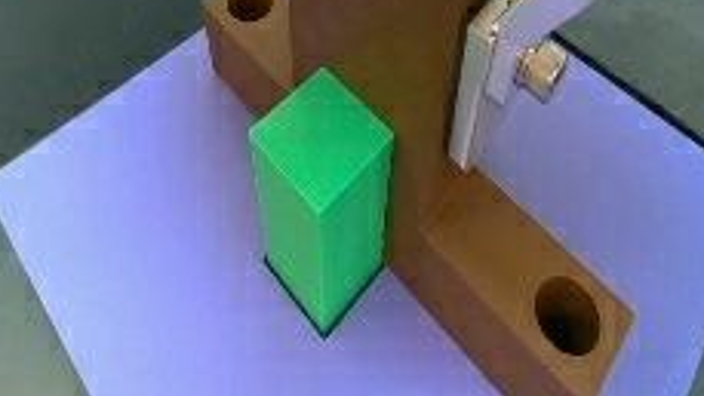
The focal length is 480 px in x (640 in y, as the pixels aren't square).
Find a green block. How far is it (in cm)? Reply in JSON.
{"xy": [321, 191], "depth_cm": 12.7}
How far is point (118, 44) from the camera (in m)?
0.285
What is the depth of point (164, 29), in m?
0.303
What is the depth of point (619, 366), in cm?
16.2
